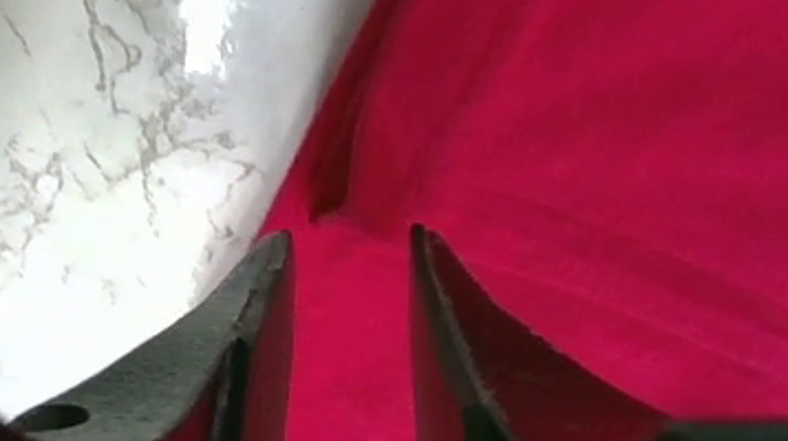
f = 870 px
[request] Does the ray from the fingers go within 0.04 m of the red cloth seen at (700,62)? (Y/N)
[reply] N
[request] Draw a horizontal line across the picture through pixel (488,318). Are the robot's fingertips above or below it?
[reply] above
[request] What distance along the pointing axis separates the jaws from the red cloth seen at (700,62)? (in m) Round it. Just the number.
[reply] 0.02
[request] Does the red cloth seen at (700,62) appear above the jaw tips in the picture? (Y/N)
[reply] Y
